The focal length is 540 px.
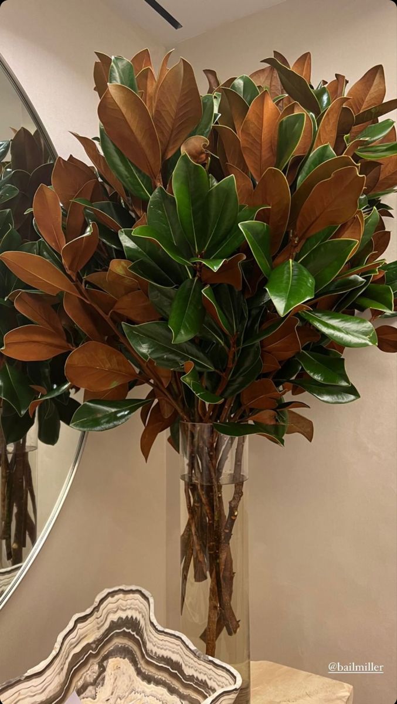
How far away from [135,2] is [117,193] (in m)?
0.73

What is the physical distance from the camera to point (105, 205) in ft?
2.84

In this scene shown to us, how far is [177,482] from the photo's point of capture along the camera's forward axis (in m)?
1.50

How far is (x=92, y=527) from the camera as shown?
1266mm

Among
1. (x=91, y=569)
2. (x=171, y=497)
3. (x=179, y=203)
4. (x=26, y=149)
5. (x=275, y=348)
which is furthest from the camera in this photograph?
(x=171, y=497)

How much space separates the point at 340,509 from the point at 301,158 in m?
0.81

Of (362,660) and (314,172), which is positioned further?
(362,660)

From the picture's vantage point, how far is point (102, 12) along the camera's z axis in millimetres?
1323

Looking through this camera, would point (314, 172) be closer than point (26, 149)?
Yes

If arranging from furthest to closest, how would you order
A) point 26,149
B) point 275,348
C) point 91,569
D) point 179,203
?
point 91,569, point 26,149, point 275,348, point 179,203

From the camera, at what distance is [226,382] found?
33.2 inches

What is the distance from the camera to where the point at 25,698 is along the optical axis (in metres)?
0.76

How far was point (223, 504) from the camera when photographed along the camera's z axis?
0.91 m

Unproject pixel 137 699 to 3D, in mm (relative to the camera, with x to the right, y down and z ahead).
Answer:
(-95, 541, 846)

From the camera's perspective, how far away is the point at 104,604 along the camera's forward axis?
916mm

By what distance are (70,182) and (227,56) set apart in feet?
2.69

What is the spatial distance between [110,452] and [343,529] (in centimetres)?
58

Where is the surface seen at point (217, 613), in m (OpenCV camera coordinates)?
(0.03, 0.43, 0.90)

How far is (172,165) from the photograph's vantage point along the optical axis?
2.81 feet

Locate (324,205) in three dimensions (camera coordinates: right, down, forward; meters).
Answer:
(0.16, -0.19, 0.70)

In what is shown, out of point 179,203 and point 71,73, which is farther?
point 71,73

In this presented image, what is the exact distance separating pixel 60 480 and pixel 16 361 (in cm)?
33

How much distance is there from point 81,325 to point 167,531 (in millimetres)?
873
